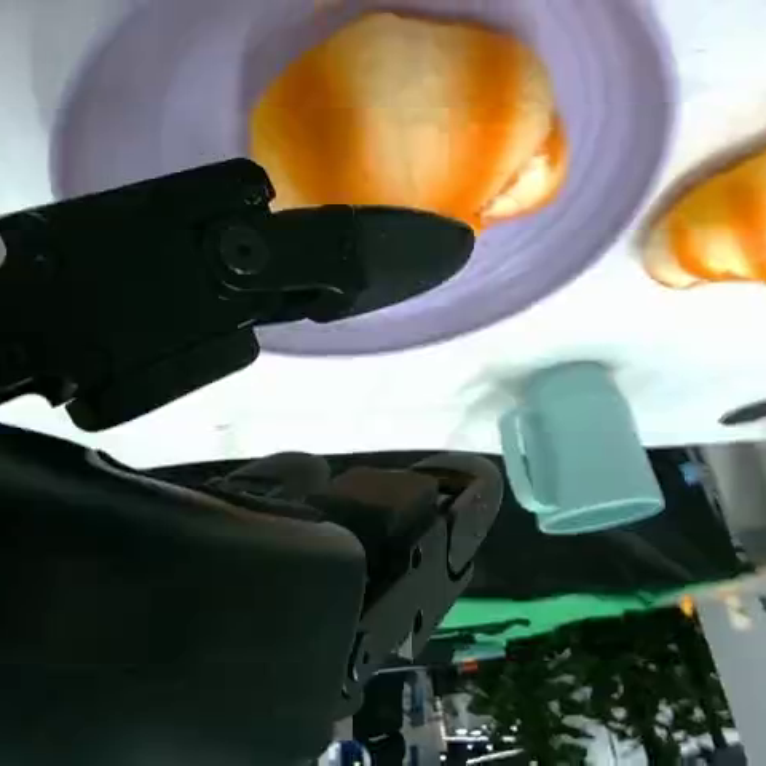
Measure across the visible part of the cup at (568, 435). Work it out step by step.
Actual size ≈ 12.1 cm
Endpoints: (545, 367), (600, 530)
Apparent size = sqrt((600 - 545)^2 + (530 - 367)^2) = 172 px
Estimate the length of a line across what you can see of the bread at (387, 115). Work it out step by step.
Actual size ≈ 9.2 cm
Endpoints: (260, 97), (563, 142)
Apparent size = sqrt((563 - 260)^2 + (142 - 97)^2) = 306 px
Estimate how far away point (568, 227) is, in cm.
25.3
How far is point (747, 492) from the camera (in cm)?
177.6
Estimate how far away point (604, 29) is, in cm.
18.0
